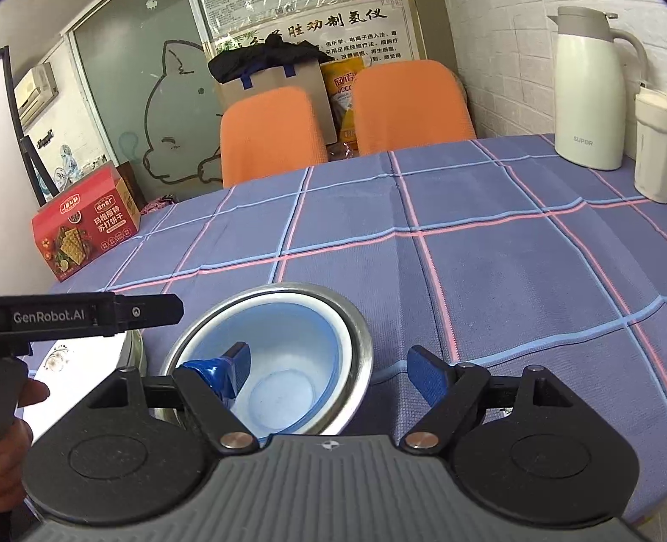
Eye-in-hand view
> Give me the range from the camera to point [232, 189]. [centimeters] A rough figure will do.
58
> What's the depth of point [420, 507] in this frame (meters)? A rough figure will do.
0.04
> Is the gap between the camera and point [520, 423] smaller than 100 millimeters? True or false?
True
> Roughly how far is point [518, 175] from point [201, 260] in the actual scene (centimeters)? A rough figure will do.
44
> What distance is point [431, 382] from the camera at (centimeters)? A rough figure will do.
11
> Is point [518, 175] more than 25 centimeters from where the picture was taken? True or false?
True
